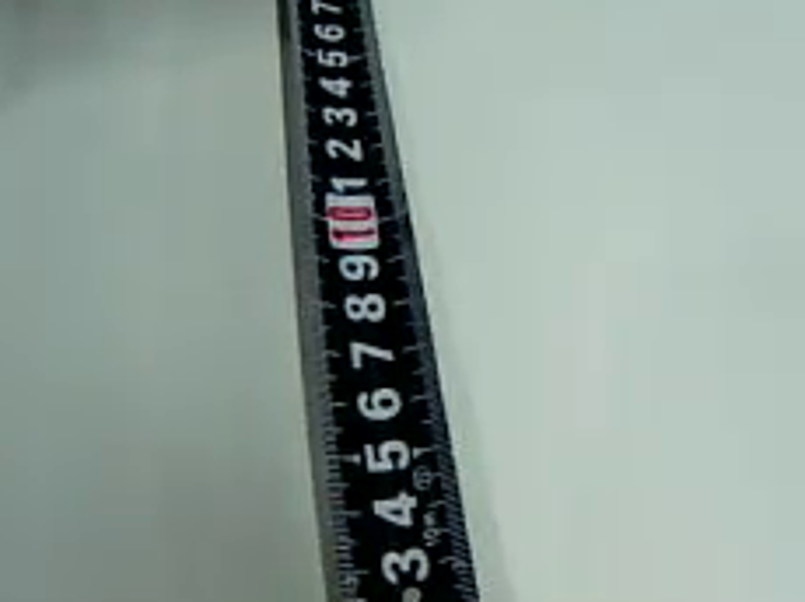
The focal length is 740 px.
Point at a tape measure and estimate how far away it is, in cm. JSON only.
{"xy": [393, 526], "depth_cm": 12.4}
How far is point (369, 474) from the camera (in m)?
0.128
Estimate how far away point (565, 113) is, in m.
0.173
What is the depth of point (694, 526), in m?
0.134
